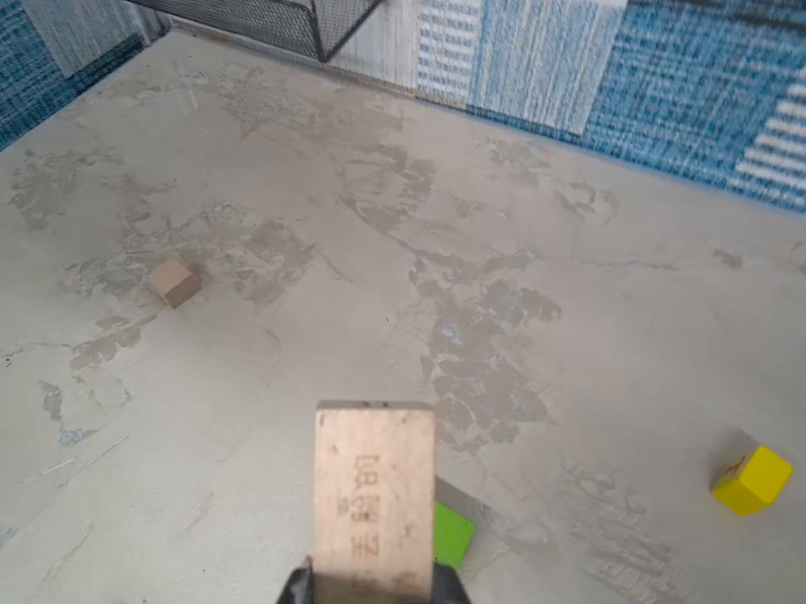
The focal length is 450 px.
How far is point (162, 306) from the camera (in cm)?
39.0
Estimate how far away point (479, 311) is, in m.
0.363
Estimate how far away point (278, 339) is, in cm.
36.4
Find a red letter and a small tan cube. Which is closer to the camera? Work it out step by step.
Red letter: at (752, 481), depth ≈ 25.7 cm
Small tan cube: at (174, 282), depth ≈ 37.7 cm
Comparison: 25.7 < 37.7
Closer to the camera: red letter
